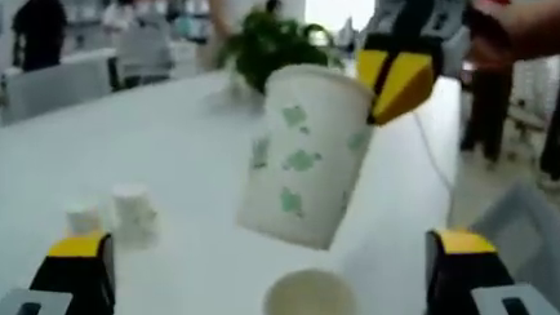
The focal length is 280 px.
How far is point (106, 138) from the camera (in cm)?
66.3
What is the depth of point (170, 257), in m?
0.325
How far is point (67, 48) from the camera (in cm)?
378.6
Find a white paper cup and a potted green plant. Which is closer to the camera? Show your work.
White paper cup: at (310, 310), depth: about 17.1 cm
Potted green plant: at (270, 43), depth: about 76.7 cm
Compare the depths: 17.1 < 76.7
Closer: white paper cup
